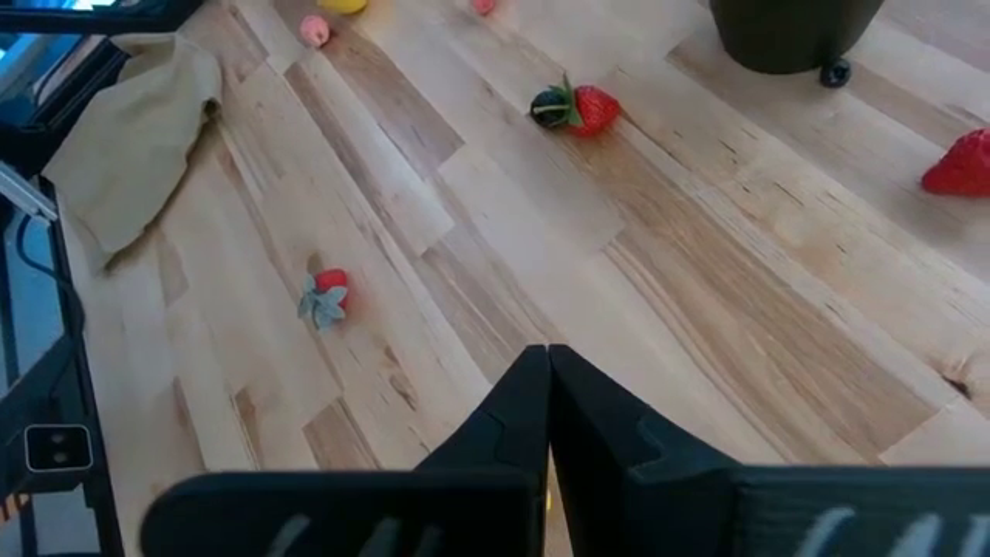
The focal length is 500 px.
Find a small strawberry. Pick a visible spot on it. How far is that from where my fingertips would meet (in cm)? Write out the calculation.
Where the fingertips would meet: at (554, 365), depth ~ 10.9 cm
Small strawberry: at (325, 288), depth ~ 35.4 cm
Ahead = object depth - fingertip depth = 35.4 - 10.9 = 24.5 cm
Right of the fingertips ~ -13.8 cm
Down from the fingertips ~ -1.2 cm
Distance = sqrt(ahead**2 + right**2 + down**2) = sqrt(24.5**2 + (-13.8)**2 + (-1.2)**2) = 28.1 cm
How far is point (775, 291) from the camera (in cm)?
26.4
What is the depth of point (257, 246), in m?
0.424
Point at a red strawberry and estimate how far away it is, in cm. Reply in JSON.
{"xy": [956, 177], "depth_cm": 24.0}
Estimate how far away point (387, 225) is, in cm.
37.7
